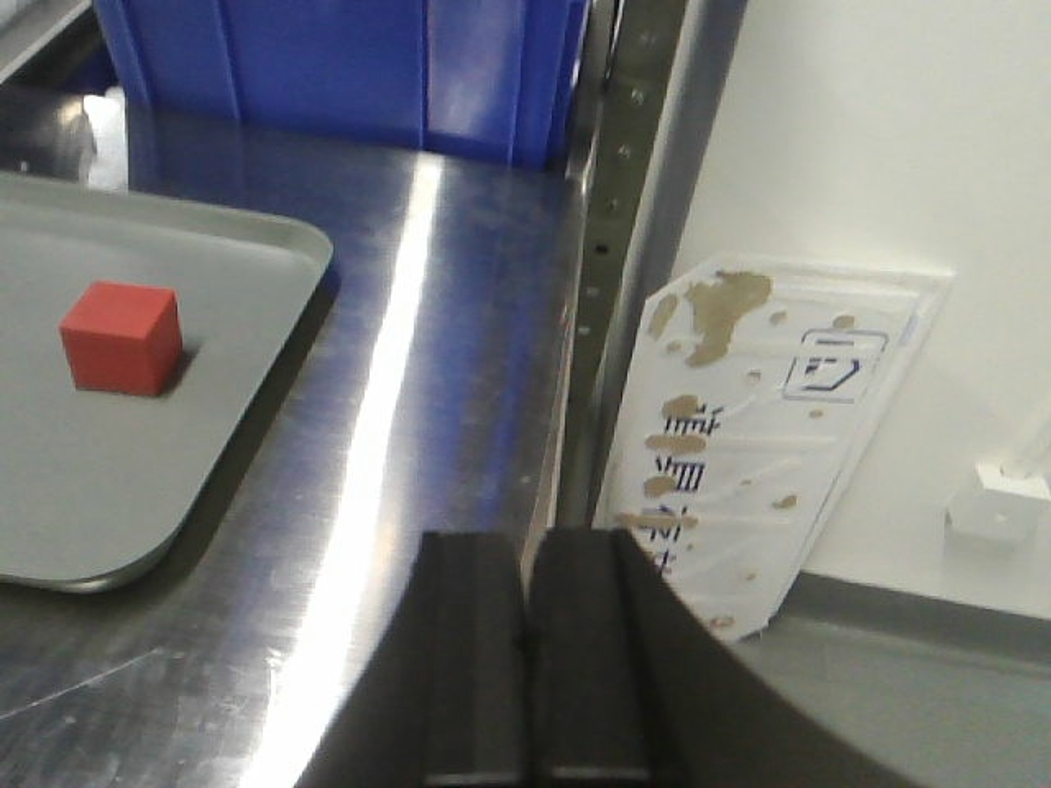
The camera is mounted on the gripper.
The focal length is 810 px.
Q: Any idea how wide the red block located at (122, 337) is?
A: 5.0 cm, roughly.
